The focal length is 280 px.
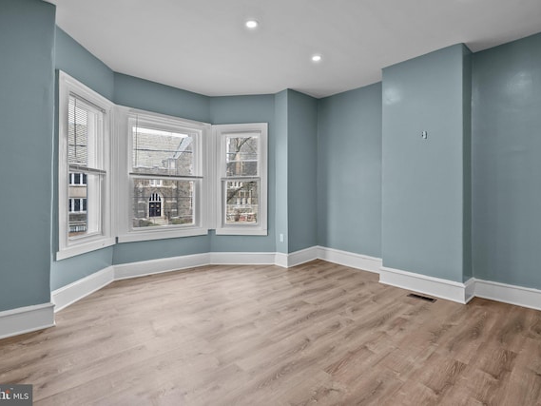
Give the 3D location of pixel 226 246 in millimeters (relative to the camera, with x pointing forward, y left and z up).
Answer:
(4775, 749, -747)

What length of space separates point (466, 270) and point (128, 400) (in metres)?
3.49

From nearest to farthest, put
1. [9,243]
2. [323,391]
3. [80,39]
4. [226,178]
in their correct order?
[323,391] < [9,243] < [80,39] < [226,178]

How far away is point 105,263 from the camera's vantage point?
3.71 metres

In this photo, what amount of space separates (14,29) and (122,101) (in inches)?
61.8

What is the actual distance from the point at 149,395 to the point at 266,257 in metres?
3.15

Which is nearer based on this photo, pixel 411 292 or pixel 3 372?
pixel 3 372

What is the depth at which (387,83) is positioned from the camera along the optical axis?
12.4ft

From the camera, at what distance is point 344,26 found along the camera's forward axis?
111 inches

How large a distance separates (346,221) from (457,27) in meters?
2.93

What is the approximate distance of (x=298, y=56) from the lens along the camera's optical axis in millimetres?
3458

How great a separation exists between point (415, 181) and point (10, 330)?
4378 millimetres

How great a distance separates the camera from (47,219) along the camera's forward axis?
252 cm

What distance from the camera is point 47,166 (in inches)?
99.2

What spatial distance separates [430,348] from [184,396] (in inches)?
72.5

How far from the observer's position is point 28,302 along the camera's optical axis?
243 centimetres

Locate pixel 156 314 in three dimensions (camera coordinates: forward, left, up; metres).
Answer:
(2.81, 1.15, -1.12)

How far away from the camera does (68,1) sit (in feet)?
8.04

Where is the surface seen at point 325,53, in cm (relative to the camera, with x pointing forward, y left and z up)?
(340, -67, 182)

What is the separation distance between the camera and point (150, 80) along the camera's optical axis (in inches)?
163

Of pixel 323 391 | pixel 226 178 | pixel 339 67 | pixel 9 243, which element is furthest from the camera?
pixel 226 178

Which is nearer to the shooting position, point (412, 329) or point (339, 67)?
point (412, 329)
